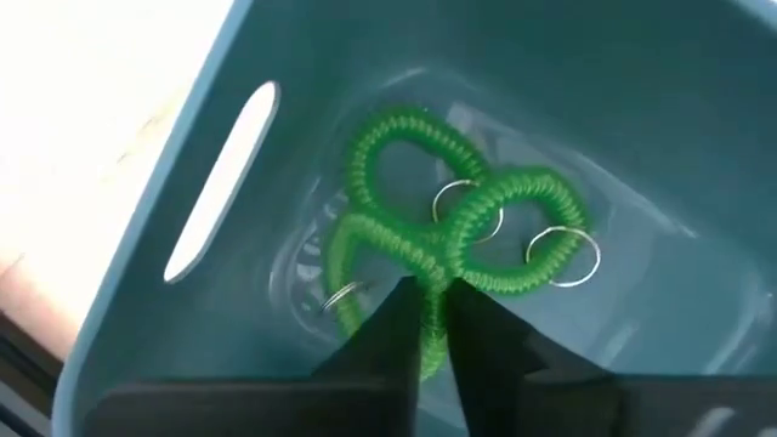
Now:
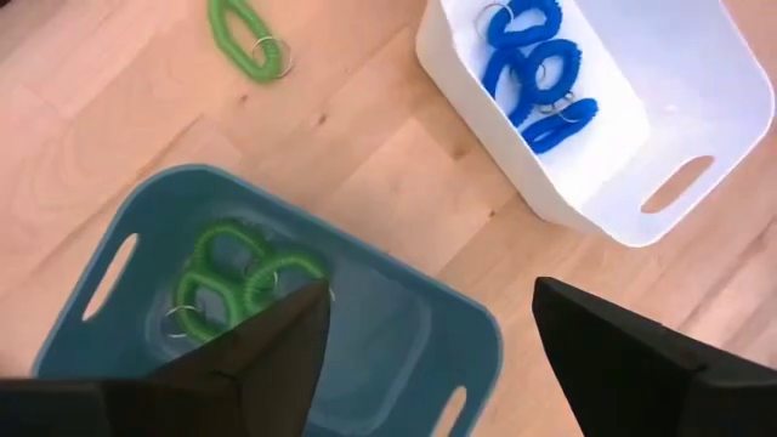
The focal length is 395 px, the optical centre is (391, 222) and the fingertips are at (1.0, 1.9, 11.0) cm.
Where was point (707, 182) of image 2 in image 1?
out of view
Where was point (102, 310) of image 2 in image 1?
[205, 256]
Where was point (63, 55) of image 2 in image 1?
out of view
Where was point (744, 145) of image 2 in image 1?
out of view
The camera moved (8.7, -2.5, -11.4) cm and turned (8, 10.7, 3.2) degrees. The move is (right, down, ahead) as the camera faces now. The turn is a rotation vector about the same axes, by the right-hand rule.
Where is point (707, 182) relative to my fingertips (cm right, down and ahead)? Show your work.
In image 1: out of view, so can't triangulate
Depth by eye ≈ 23.3 cm
Right of the camera ≈ 18.9 cm
Down from the camera ≈ -2.4 cm
From the fingertips = (right, down, depth) - fingertips = (18.9, -2.4, 23.3) - (1.0, 1.9, 11.0) = (17.9, -4.3, 12.3) cm
If I closed now, would that point be between the fingertips? no
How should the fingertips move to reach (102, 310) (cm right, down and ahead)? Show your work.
In image 1: (205, 256)
Lens distortion: too large to triangulate
Depth by eye ≈ 18.8 cm
Right of the camera ≈ -14.0 cm
Down from the camera ≈ 4.2 cm
From the fingertips = (right, down, depth) - fingertips = (-14.0, 4.2, 18.8) - (1.0, 1.9, 11.0) = (-15.0, 2.3, 7.8) cm
If I closed now, would that point be between the fingertips? no
